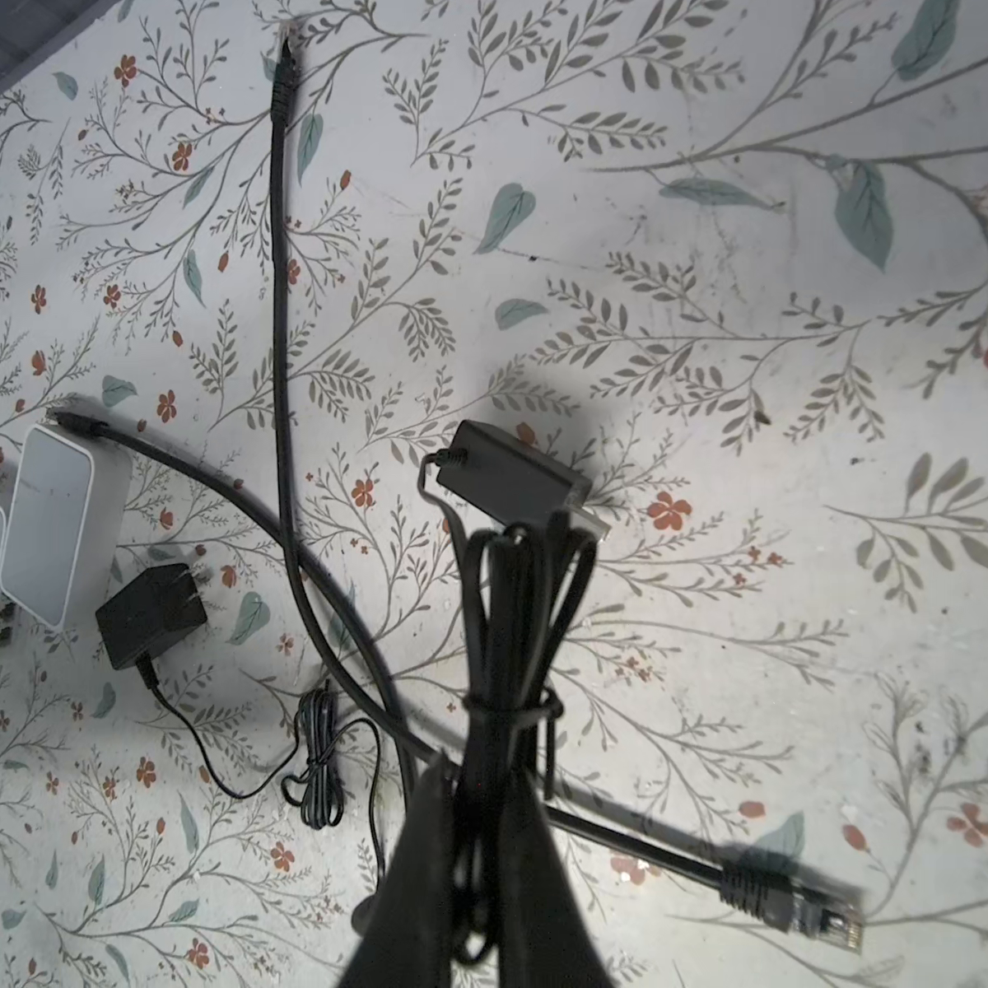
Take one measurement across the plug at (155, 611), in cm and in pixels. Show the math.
Real size ≈ 5.5 cm
Edges: (102, 634), (198, 593)
Size in pixels = sqrt((198 - 102)^2 + (634 - 593)^2) = 104 px
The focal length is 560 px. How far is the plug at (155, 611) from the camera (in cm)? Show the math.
Depth = focal length * real size / size in pixels = 560 * 5.5 / 104 = 29.6 cm
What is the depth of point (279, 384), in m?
0.280
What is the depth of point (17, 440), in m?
0.379
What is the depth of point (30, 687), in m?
0.372
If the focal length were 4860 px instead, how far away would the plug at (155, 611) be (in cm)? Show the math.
Depth = focal length * real size / size in pixels = 4860 * 5.5 / 104 = 257.0 cm
